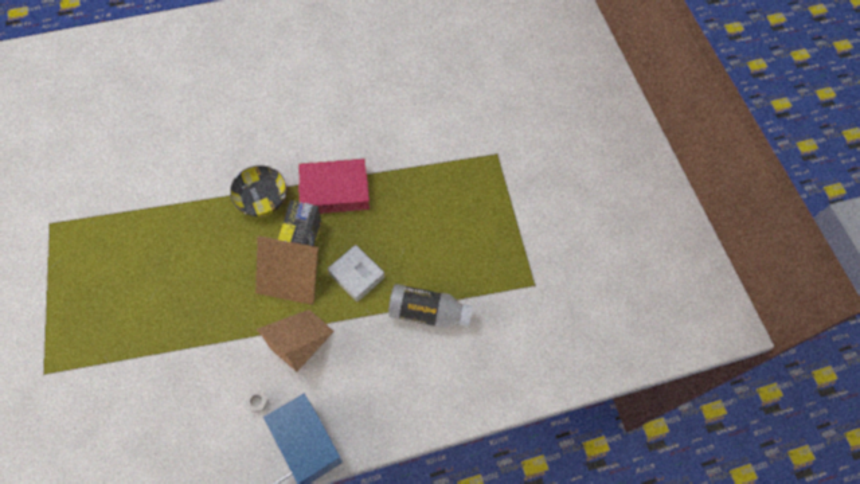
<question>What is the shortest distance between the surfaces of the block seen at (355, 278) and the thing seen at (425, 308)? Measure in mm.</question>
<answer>Approx. 27 mm.</answer>
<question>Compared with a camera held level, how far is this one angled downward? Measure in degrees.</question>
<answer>Approx. 65 deg.</answer>
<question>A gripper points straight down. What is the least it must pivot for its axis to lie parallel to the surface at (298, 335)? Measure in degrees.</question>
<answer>Approx. 39 deg.</answer>
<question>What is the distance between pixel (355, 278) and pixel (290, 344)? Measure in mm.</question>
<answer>Approx. 148 mm.</answer>
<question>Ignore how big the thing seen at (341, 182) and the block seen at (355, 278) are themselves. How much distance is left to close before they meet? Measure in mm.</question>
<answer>Approx. 68 mm.</answer>
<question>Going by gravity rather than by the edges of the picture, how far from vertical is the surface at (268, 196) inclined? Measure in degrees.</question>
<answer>Approx. 90 deg.</answer>
